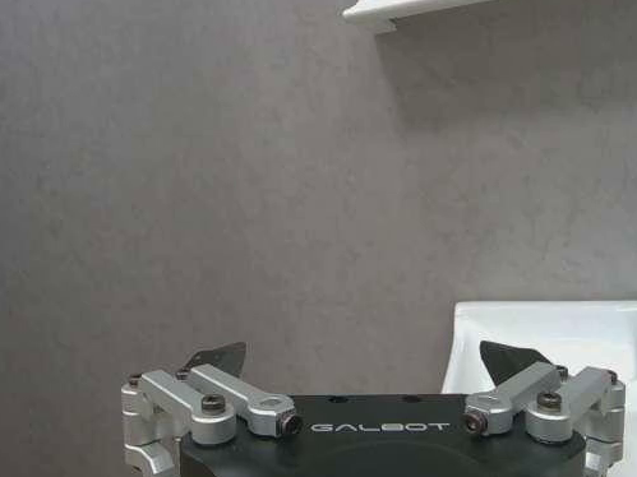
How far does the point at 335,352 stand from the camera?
2.550 feet

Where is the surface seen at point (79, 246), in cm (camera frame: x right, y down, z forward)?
(-42.1, 1.5, 89.8)

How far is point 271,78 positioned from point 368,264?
295mm

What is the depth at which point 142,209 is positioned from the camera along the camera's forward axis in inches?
32.70

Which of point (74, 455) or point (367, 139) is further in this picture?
point (74, 455)

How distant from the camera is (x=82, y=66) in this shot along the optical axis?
798mm

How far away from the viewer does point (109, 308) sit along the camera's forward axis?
91.3 cm

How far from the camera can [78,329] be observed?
953 millimetres

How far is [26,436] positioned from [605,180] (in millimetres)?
1204

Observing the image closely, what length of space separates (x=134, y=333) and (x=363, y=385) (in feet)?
1.390

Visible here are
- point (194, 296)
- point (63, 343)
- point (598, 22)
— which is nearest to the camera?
point (598, 22)

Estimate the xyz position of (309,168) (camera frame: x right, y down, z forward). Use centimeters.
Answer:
(-1.2, -9.9, 71.1)

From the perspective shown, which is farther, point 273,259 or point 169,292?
point 169,292

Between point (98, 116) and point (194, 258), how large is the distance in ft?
0.897

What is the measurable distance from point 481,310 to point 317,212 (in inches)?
10.42

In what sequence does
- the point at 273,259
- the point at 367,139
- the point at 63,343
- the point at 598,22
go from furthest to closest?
the point at 63,343, the point at 273,259, the point at 367,139, the point at 598,22

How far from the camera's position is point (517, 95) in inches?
23.31

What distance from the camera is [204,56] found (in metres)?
0.722

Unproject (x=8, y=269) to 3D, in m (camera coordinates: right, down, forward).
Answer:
(-0.593, 0.060, 0.974)

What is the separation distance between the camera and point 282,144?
71.6cm

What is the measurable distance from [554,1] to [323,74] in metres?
0.290

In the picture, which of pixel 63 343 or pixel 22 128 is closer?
pixel 22 128

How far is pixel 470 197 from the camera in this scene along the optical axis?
64.3 cm
